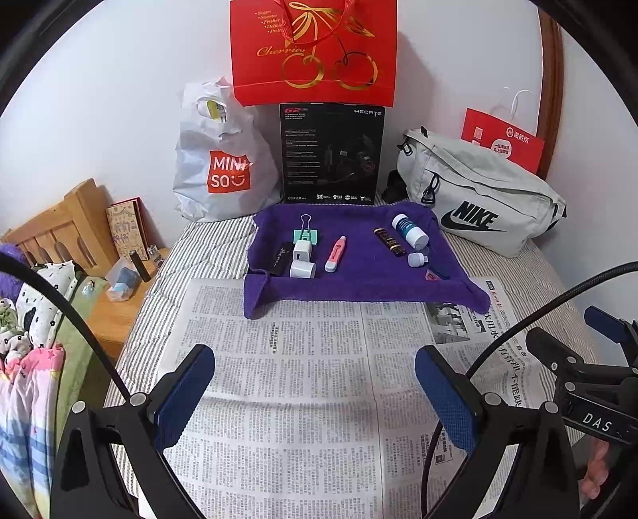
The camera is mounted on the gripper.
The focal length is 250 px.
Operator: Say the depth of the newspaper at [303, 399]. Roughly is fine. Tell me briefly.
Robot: That's 246 millimetres.
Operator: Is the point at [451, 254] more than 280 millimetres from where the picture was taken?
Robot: Yes
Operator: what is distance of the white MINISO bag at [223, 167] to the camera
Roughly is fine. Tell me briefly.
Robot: 410 millimetres from the camera.
